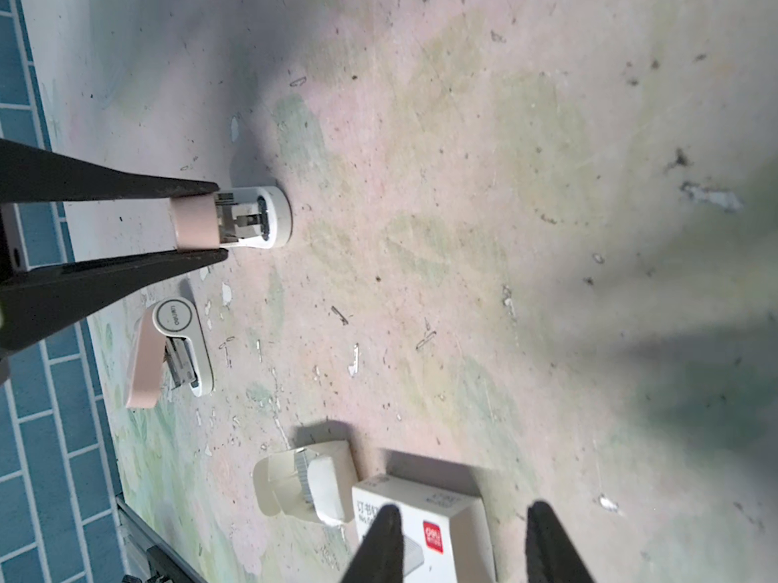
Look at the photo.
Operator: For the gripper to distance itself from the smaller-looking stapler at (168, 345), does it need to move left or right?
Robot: right
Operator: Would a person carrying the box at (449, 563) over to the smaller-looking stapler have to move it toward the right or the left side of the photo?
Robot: left
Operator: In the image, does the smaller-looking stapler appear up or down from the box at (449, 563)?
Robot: up
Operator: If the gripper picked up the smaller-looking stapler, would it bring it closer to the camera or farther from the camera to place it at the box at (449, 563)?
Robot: closer
